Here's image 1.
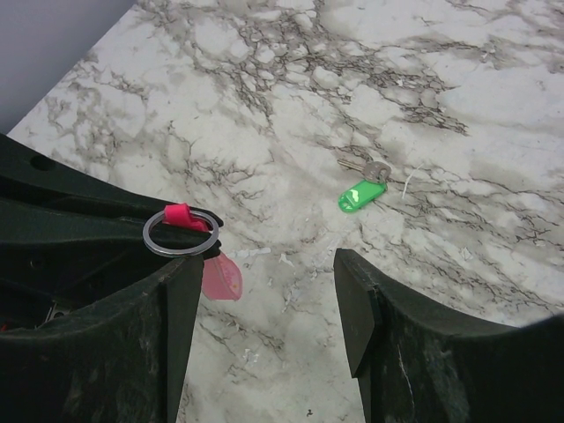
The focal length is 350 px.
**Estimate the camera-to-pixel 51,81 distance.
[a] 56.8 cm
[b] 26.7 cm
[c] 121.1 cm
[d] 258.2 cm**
[a]

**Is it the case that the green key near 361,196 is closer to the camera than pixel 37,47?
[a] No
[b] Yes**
[b]

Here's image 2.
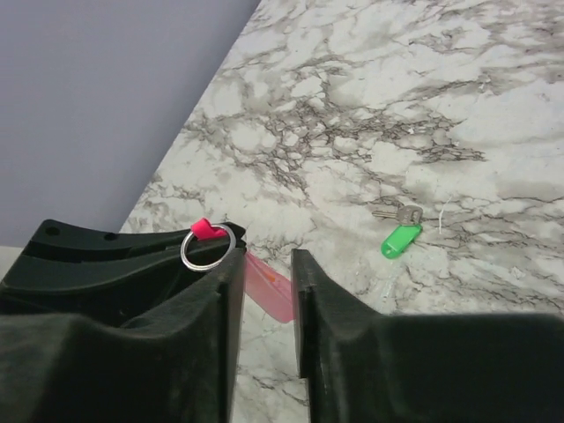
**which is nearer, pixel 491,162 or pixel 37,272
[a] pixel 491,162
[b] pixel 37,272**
[b]

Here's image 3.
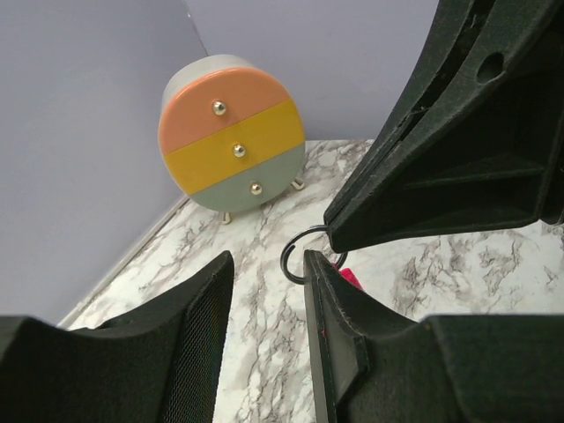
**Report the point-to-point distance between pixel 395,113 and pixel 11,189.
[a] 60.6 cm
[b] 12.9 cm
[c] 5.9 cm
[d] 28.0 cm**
[a]

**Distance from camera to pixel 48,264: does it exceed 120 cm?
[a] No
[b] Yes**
[a]

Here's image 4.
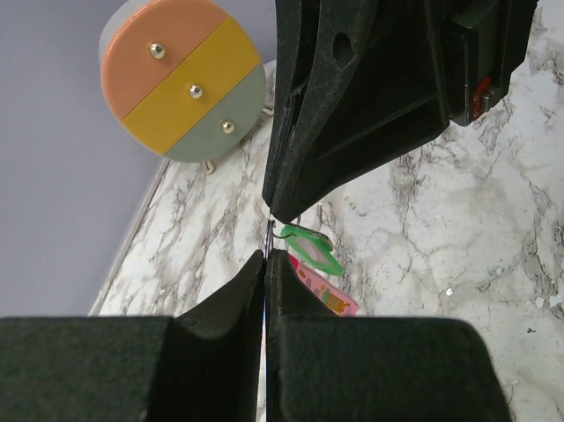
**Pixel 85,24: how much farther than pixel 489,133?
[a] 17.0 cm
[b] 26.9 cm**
[b]

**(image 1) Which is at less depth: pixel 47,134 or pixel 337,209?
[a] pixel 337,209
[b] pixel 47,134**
[a]

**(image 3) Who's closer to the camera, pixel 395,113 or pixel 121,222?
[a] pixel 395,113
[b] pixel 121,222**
[a]

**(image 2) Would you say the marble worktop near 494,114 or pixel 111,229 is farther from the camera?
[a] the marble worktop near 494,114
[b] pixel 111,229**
[b]

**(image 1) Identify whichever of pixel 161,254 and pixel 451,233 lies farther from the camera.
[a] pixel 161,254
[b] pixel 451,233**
[b]

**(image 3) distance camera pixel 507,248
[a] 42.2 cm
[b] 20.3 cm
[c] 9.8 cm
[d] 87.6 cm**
[a]

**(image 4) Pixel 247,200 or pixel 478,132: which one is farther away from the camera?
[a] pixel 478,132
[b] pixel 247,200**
[b]

